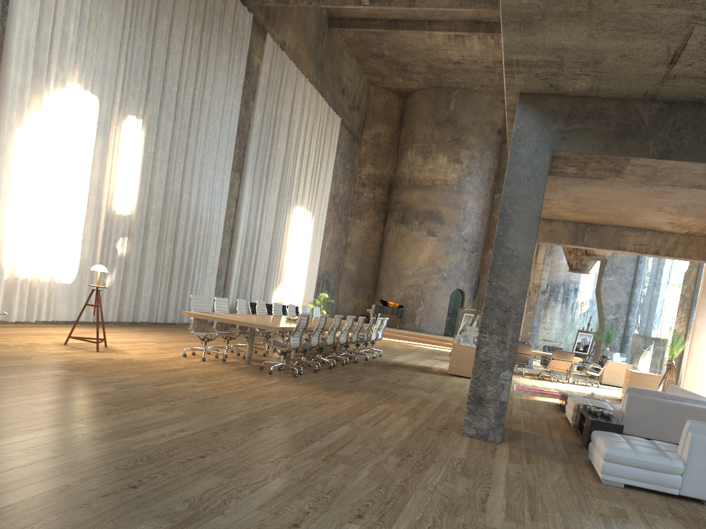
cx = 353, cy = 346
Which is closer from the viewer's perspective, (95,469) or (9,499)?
(9,499)

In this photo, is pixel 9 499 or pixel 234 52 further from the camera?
pixel 234 52

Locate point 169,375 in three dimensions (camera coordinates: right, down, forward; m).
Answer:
(-2.41, 0.38, 7.96)

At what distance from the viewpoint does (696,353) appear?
520 inches

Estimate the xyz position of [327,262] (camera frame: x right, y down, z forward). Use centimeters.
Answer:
(-115, -375, 2697)

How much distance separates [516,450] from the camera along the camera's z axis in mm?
6539

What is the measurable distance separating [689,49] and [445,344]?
20526 millimetres

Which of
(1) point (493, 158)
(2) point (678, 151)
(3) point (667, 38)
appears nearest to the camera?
(3) point (667, 38)

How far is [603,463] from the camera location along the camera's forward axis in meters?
5.63

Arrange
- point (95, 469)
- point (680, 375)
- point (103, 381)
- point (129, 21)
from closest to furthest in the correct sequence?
point (95, 469) → point (103, 381) → point (129, 21) → point (680, 375)

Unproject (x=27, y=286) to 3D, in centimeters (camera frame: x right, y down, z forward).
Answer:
(-574, -105, 1070)

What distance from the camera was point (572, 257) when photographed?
2231cm

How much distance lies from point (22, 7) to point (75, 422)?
27.0 feet

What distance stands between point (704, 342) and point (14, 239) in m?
13.8

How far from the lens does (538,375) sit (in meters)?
17.5

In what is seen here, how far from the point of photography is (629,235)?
13.4 m

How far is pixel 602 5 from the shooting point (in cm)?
464

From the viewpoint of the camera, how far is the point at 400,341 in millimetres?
23943

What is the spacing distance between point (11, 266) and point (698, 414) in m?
11.0

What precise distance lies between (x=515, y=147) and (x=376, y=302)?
2330cm

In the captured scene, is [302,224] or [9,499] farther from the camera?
[302,224]

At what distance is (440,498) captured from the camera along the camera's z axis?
444 centimetres

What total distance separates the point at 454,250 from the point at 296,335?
64.5 feet
